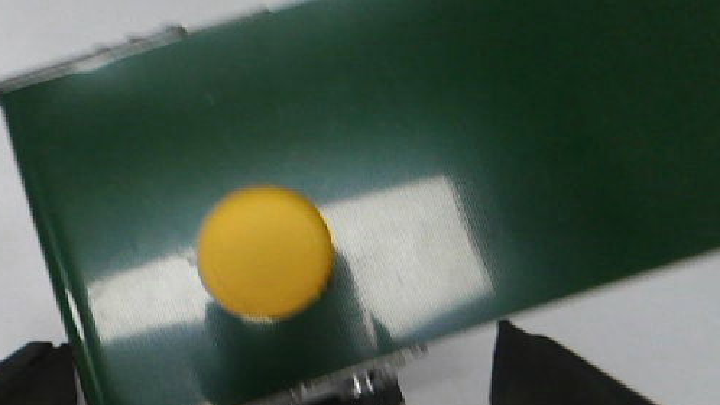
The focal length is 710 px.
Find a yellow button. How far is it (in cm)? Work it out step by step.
Pixel: (266, 253)
Opposite edges: (197, 252), (333, 252)
Size in the image = 333 - 197 = 136 px
Actual size: about 3.7 cm
Depth = focal length * actual size / size in the image = 710 * 3.7 / 136 = 19.3 cm
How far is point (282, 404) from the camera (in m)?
0.27
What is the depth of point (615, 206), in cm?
26.6
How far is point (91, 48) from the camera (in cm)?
34.7
